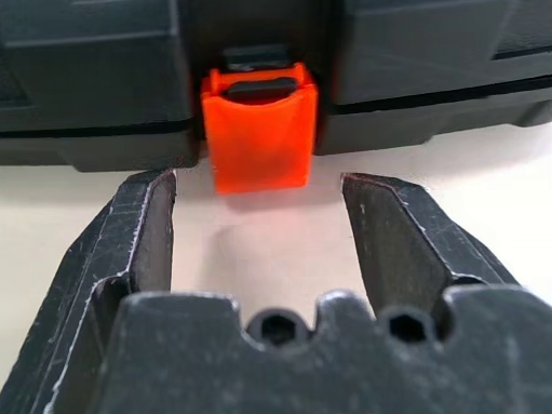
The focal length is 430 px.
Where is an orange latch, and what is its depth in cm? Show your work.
Pixel: (259, 114)
Endpoints: (207, 132), (314, 124)
Size in the image = √((314 − 207)² + (132 − 124)²) = 107 px
Real size ≈ 2.5 cm
Depth = focal length × real size ÷ size in the image = 430 × 2.5 ÷ 107 = 10.0 cm
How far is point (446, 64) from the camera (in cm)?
9.5
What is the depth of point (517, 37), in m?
0.09
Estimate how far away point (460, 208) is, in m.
0.12
